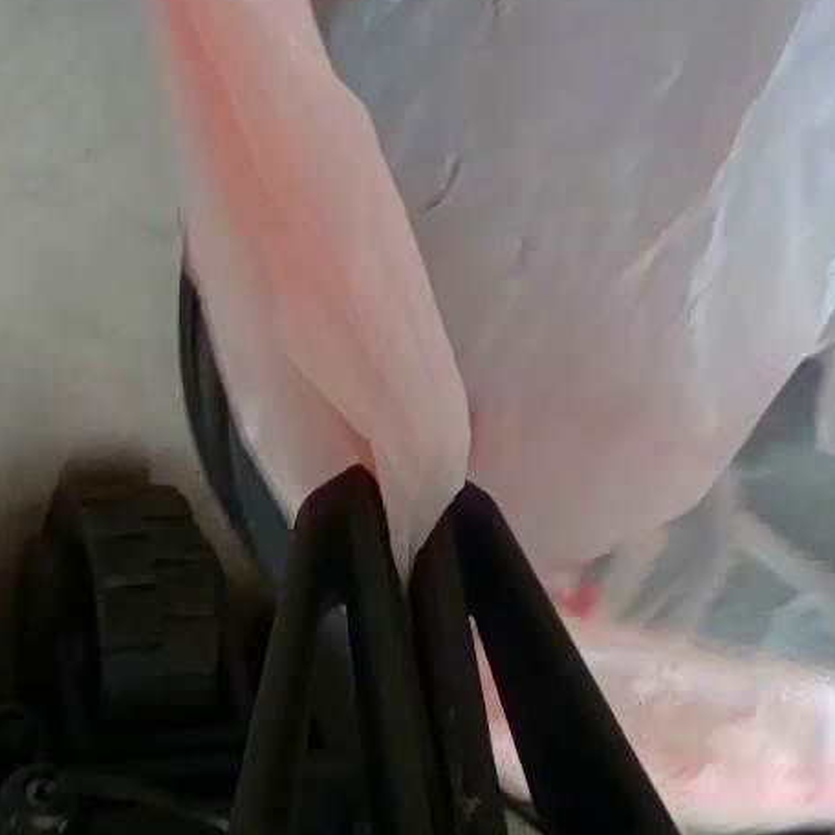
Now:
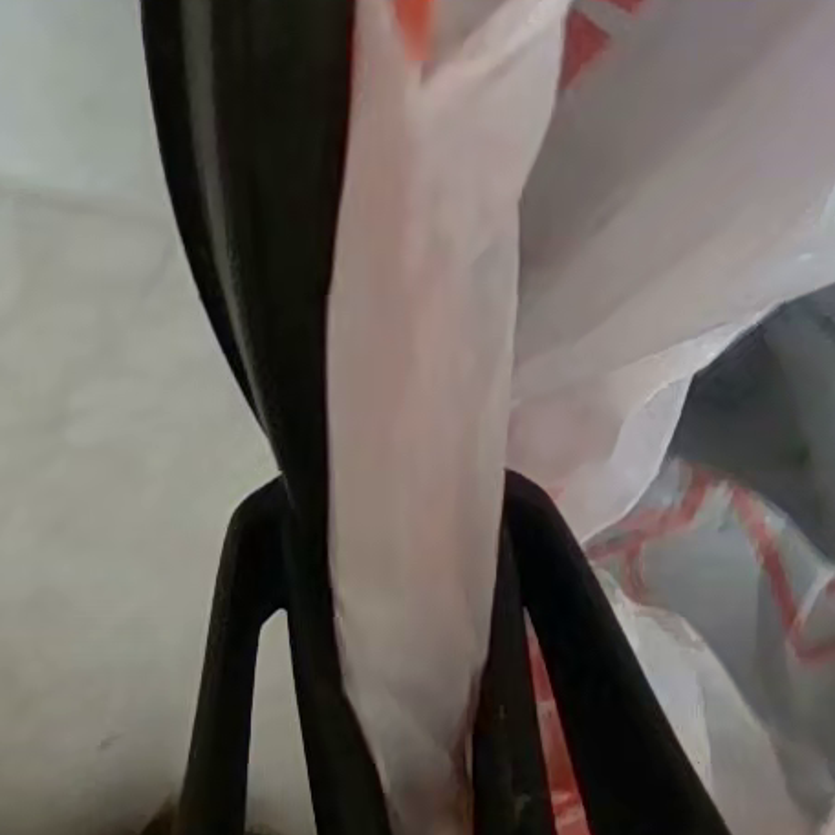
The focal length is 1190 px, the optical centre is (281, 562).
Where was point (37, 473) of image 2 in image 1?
out of view
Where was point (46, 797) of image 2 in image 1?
out of view
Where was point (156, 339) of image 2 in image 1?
out of view
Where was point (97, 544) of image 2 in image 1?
out of view
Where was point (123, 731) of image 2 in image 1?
out of view
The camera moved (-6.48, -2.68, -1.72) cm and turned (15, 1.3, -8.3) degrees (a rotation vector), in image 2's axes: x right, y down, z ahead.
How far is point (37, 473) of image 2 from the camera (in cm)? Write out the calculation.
In image 1: out of view, so can't triangulate
Depth ≈ 45.2 cm
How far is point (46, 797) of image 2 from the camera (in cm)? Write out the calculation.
In image 1: out of view, so can't triangulate
Depth ≈ 56.8 cm
